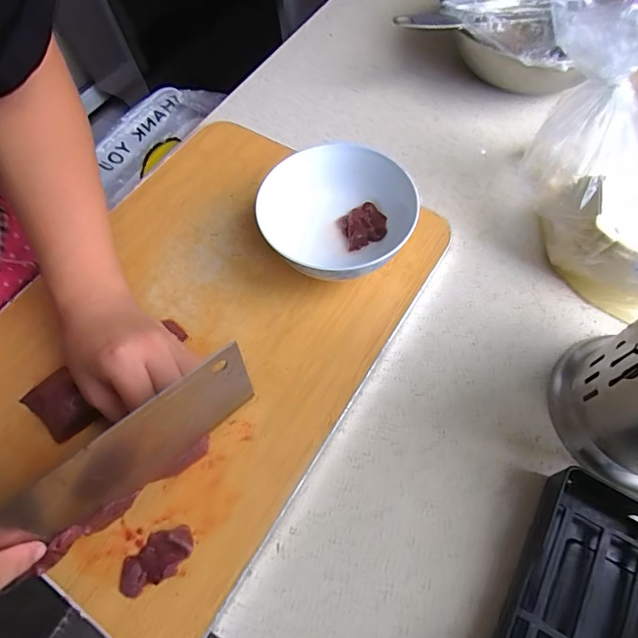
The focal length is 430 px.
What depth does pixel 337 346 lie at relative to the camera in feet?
1.14

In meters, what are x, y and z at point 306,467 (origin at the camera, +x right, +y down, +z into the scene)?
(-0.008, 0.104, 0.310)

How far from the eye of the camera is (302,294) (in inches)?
14.60

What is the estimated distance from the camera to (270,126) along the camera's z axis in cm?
49.2

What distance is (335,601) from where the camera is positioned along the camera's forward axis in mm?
288

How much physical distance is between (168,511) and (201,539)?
0.03 m

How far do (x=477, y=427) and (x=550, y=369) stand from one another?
0.258ft

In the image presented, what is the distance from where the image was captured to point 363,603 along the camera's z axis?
286 millimetres

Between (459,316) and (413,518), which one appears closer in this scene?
(413,518)

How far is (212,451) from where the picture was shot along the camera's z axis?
1.059 feet

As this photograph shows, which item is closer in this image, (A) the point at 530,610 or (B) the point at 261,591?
(A) the point at 530,610

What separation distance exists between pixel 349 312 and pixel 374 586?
0.19 metres

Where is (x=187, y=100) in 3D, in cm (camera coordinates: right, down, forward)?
(-19.5, -32.9, 64.5)

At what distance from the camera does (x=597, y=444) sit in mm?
307

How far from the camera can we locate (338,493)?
1.035 feet

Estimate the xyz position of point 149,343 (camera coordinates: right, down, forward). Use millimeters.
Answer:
(-112, 15, 293)

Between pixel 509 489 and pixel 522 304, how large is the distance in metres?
0.15

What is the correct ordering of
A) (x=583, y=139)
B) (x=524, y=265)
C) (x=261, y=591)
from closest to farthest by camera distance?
(x=261, y=591) < (x=583, y=139) < (x=524, y=265)

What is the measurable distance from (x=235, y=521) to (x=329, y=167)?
11.19 inches

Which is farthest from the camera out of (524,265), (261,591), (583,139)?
(524,265)

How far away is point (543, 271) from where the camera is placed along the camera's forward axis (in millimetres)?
384

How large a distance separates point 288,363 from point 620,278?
27.4 cm

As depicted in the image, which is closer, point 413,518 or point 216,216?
point 413,518
